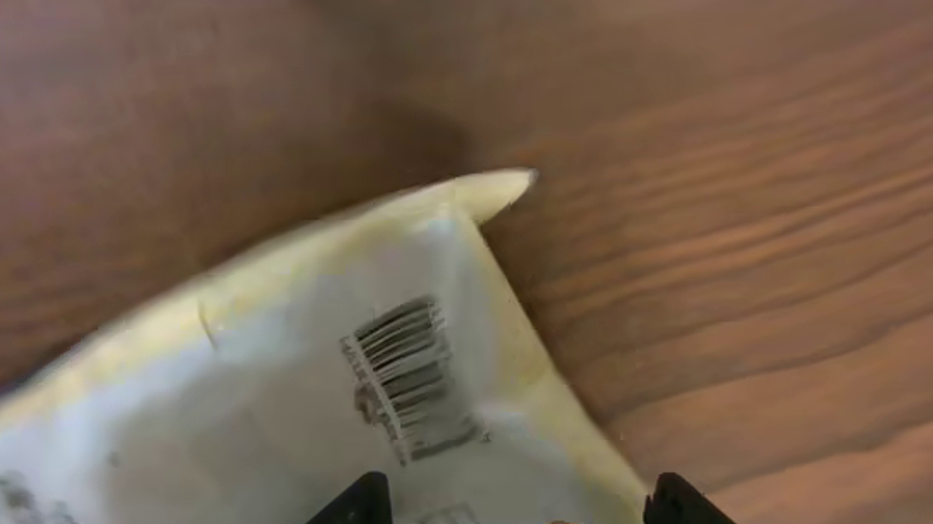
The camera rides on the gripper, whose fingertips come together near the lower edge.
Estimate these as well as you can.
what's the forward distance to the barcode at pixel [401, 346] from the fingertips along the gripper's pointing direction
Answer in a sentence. The forward offset of the barcode at pixel [401, 346] from the gripper's fingertips along the gripper's pointing direction is 39 mm.
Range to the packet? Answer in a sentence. From the viewpoint of this photo, the packet is 126 mm away.
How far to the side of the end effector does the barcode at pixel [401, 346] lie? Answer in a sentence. Compared with the fingertips, the barcode at pixel [401, 346] sits off to the side by 25 mm left.
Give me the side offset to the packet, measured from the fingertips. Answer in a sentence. The lateral offset of the packet from the gripper fingertips is 38 mm left.
